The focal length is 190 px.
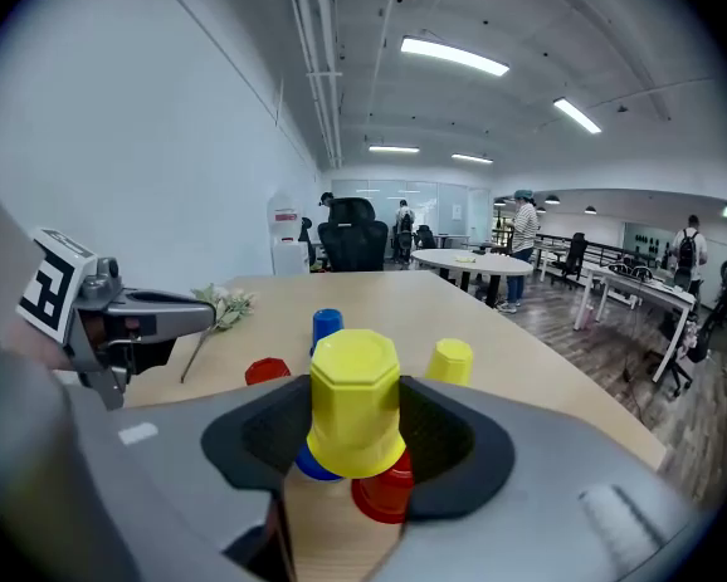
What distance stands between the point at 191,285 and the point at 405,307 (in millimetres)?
912

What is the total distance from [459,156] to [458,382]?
560.1 cm

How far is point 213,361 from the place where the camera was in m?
0.29

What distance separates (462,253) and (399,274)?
1.08m

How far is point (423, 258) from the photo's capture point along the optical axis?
1.40 metres

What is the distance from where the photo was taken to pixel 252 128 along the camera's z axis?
1037 mm

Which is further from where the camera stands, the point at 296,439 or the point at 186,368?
the point at 186,368

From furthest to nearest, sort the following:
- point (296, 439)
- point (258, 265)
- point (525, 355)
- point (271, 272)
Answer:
point (271, 272) > point (258, 265) > point (525, 355) > point (296, 439)

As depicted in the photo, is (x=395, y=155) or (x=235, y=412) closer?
(x=235, y=412)

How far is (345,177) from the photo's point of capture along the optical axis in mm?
4431

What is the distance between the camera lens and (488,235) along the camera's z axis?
520.0cm

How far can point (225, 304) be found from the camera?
1.411ft

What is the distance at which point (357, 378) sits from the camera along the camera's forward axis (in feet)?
0.31

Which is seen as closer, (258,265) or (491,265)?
(491,265)

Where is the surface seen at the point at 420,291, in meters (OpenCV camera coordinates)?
(0.204, 0.001, 0.665)

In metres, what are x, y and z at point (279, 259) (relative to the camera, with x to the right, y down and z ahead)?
(-0.770, -0.287, 1.637)

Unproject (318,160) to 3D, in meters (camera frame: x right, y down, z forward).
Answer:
(-1.103, -3.296, 4.098)

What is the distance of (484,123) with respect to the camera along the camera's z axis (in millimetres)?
3212

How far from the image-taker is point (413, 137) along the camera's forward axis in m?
4.11

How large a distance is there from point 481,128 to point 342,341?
20.172ft

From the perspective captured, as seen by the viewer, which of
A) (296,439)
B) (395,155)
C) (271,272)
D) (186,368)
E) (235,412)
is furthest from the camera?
(395,155)

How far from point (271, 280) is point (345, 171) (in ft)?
15.39

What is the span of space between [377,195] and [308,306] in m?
4.89
